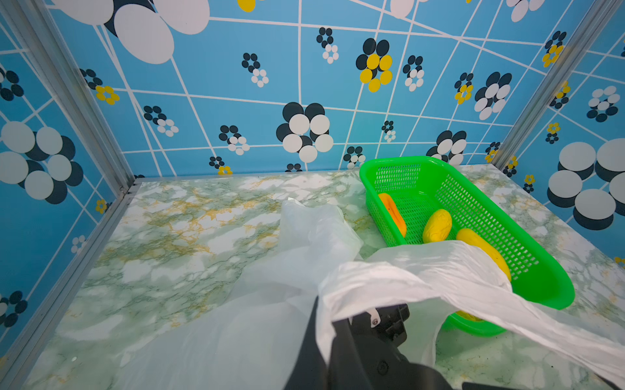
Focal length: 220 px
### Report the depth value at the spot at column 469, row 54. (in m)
about 0.572 m

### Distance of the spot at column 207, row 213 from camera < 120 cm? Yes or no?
yes

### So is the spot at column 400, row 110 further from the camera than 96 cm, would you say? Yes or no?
no

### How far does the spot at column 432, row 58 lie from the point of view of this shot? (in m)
about 0.561 m

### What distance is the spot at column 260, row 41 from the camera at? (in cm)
about 46.1 cm

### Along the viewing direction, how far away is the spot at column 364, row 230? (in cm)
about 51.0 cm

